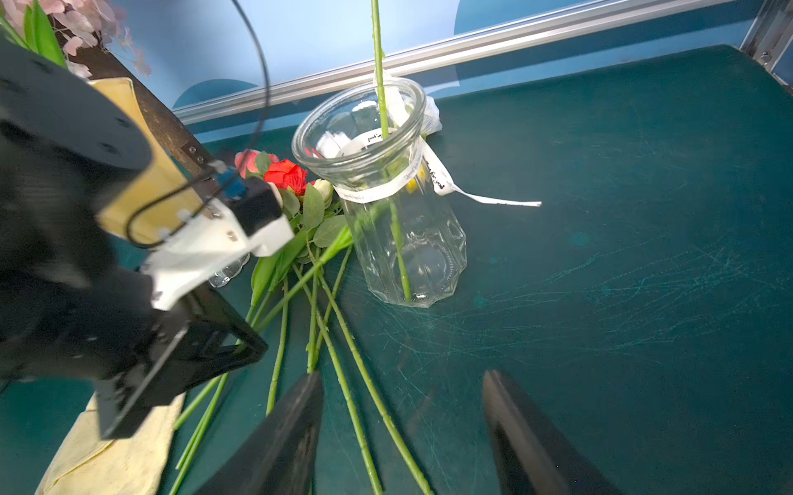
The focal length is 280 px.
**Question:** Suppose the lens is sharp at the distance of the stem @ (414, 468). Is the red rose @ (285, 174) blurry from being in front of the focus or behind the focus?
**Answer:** Behind the focus

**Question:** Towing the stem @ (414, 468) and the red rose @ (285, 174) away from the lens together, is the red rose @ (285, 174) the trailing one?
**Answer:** No

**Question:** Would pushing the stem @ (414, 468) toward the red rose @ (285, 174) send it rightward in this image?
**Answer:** No

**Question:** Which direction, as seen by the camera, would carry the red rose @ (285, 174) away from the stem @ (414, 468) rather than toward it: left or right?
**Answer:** Left

